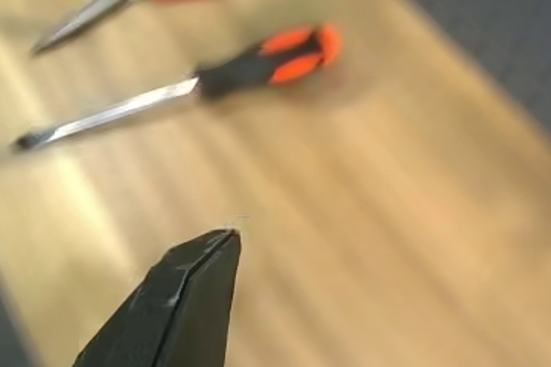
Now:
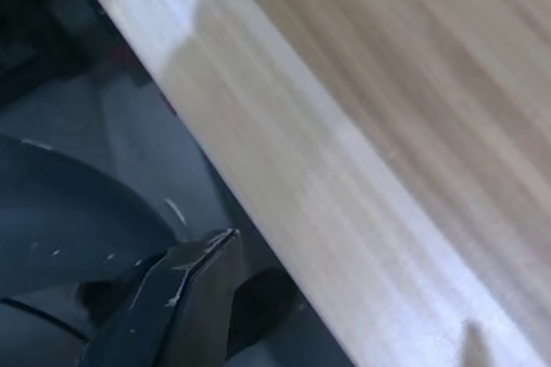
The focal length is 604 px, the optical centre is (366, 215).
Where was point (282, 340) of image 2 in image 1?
out of view
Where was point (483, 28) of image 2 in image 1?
[305, 262]
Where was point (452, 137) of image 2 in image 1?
[267, 359]
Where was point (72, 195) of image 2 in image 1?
out of view
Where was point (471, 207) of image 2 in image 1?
out of view
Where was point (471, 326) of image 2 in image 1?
out of view
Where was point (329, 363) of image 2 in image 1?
out of view
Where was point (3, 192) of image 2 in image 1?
out of view
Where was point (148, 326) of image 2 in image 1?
on the gripper
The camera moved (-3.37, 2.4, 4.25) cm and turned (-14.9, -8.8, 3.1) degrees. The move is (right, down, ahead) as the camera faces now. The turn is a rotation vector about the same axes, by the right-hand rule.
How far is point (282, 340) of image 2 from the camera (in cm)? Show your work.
Same point in image 1: out of view, so can't triangulate
Depth ≈ 76.7 cm
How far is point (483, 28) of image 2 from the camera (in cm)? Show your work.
Same point in image 1: (305, 262)
Lens distortion: small
Corrected for the turn = (305, 262) rotated by (14.9, 8.8, -3.1) degrees = (397, 104)
Parallax in x = 397 − 483 = -86 px
Pixels from centre = 397 − 366 = 31 px
Depth = (focal length × move right − pixels from centre × move ahead) ÷ parallax = (604 × (-3.37) − 31 × 4.25) ÷ (-86) = (-2035.48 − 131.75) ÷ (-86) = -2167.23 ÷ (-86) = 25.2 cm
